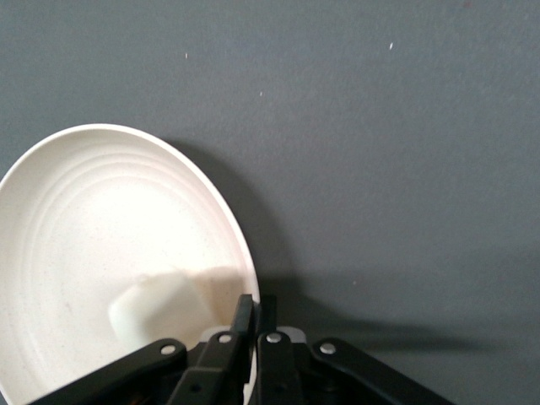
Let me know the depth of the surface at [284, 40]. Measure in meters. Approx. 0.162 meters
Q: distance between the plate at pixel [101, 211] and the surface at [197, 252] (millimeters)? Approx. 80 millimeters
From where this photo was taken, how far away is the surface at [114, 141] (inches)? Approx. 8.0 inches
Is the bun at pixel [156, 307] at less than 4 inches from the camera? No
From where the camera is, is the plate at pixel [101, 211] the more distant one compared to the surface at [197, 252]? Yes
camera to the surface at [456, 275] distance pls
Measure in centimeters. Approx. 14.4 centimeters
